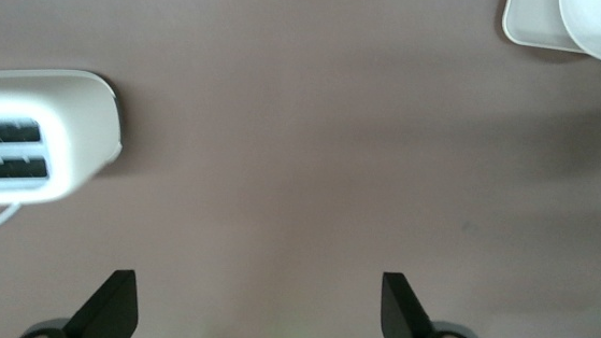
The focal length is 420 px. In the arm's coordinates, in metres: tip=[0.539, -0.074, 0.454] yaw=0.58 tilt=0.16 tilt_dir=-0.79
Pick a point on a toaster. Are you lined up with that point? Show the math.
Toaster: pixel (25, 151)
Spot straight below the gripper: (267, 105)
Gap right in the image ≈ -0.271 m
Gap up in the image ≈ -0.019 m
Image right, in the arm's axes = (cos(yaw), sin(yaw)) = (cos(0.58), sin(0.58)) = (0.836, 0.548)
Image up, in the arm's axes = (-sin(yaw), cos(yaw)) = (-0.548, 0.836)
Move = gap right * image right + gap up * image up = -0.271 * (0.836, 0.548) + (-0.019) * (-0.548, 0.836) = (-0.216, -0.164) m
Target = tip + move = (0.539, -0.074) + (-0.216, -0.164) = (0.323, -0.238) m
Distance to move = sqrt((-0.216)^2 + (-0.164)^2) = 0.271 m
Lined up (within 0.02 m)? 0.271 >= 0.02, so no
